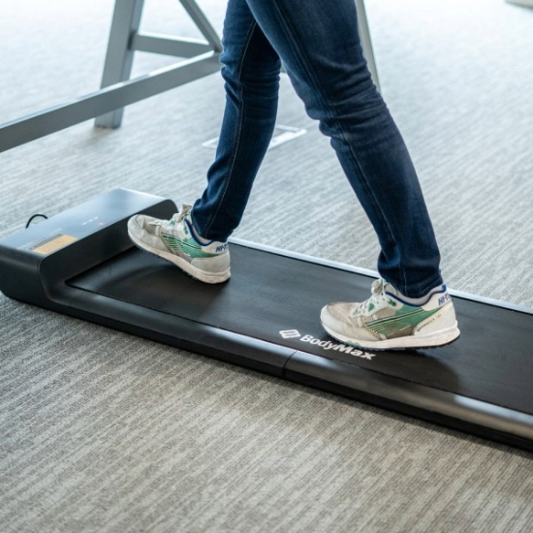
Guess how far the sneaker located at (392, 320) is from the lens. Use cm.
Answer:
It's roughly 274.7cm from the lens.
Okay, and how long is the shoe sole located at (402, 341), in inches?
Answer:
It comes to about 10.0in.
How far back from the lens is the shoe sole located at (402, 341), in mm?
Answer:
Somewhere near 2759mm.
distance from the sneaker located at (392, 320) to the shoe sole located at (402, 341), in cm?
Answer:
The distance is about 4.9cm.
